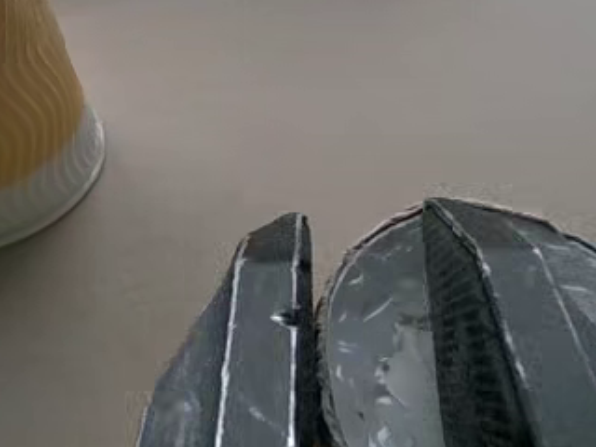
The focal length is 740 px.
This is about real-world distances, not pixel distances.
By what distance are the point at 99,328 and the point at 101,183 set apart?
0.156 ft

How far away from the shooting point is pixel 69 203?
20.9 cm

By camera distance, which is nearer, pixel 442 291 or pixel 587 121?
pixel 442 291

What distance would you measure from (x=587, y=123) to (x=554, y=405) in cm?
19.0

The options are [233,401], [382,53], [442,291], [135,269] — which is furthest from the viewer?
[382,53]

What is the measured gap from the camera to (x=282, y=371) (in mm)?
69

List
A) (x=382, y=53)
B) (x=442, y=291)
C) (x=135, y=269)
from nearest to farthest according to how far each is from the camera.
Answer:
(x=442, y=291) < (x=135, y=269) < (x=382, y=53)

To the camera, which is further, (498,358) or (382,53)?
(382,53)

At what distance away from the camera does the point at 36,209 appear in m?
0.202

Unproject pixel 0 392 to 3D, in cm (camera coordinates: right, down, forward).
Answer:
(-7.0, 4.0, 17.8)

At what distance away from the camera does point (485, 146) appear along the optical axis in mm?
226

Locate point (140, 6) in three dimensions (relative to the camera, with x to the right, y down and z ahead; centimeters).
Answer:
(-5.8, -8.0, 26.5)

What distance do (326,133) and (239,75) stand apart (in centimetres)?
3.9

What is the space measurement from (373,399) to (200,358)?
0.076ft

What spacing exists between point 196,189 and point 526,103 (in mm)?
110

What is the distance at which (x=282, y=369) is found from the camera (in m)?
0.069

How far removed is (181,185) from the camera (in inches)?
8.48

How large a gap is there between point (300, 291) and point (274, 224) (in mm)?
16

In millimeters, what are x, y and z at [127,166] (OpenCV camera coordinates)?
(-51, -17, 219)

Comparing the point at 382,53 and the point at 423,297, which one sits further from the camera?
the point at 382,53

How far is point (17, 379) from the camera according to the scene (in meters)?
0.180

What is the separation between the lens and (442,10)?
10.58 inches

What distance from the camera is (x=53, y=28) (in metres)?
0.190
